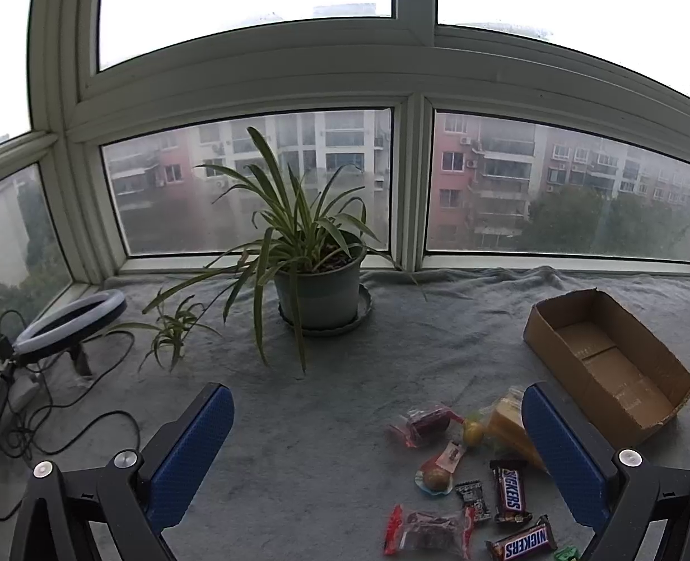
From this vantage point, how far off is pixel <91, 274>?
Approximately 65.8 centimetres
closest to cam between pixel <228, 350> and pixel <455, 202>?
Pixel <228, 350>
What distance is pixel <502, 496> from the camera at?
Approximately 26.4 centimetres
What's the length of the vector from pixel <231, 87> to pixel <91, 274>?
Approximately 54.5 centimetres
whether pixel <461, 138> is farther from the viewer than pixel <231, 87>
Yes
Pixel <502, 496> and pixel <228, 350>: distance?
Approximately 41.3 centimetres
